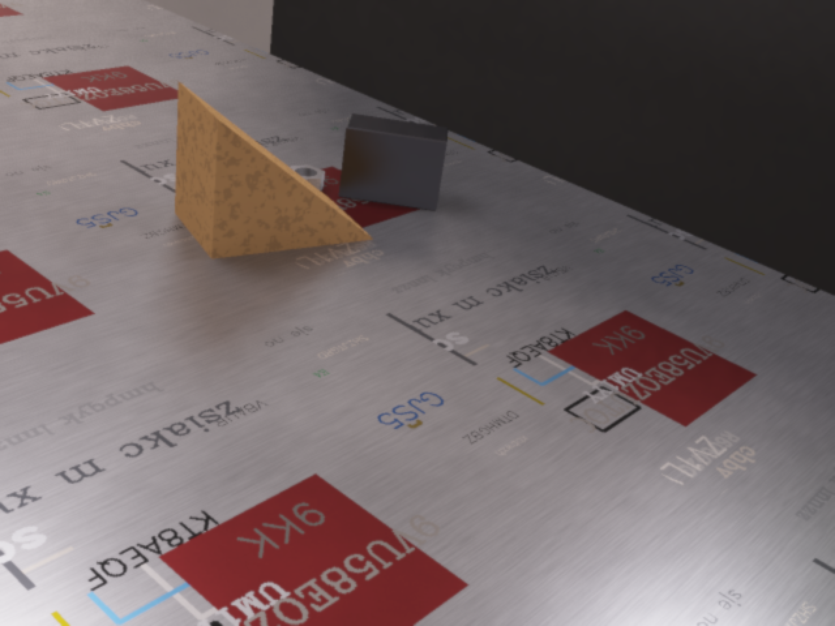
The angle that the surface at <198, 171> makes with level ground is 90 deg.
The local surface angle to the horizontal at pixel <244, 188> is 90 deg.
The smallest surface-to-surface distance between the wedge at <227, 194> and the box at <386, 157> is 0.006 m.
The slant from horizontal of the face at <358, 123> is 2 deg.
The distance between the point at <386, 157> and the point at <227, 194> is 0.115 m.
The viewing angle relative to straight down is 61 deg.
